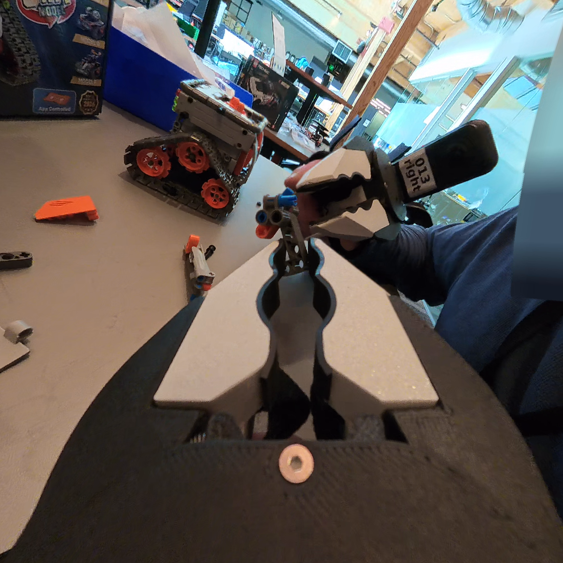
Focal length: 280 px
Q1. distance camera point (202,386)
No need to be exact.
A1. 7 cm.

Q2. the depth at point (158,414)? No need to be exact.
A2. 6 cm.

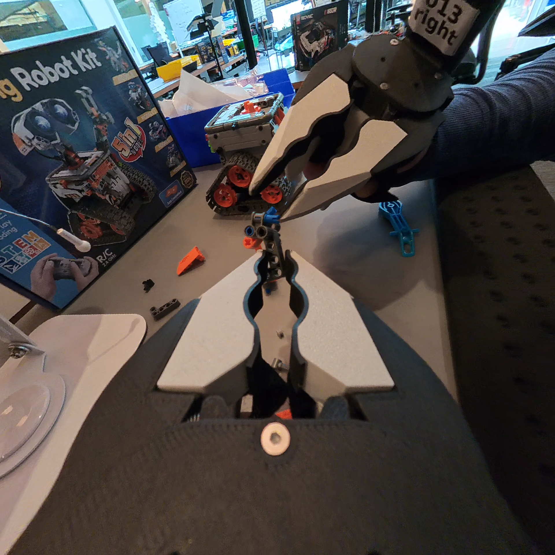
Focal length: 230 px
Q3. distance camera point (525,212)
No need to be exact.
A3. 22 cm.

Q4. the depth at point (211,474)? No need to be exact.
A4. 4 cm.

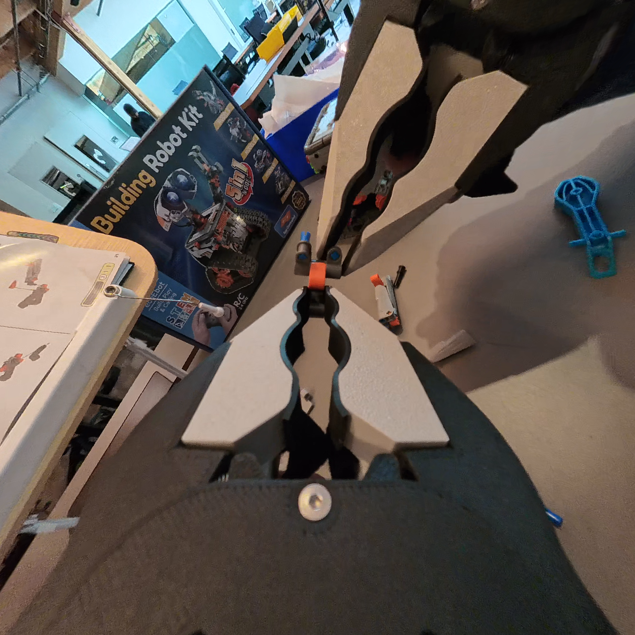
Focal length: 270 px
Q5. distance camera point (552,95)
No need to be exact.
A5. 10 cm.

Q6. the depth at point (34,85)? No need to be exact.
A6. 487 cm.

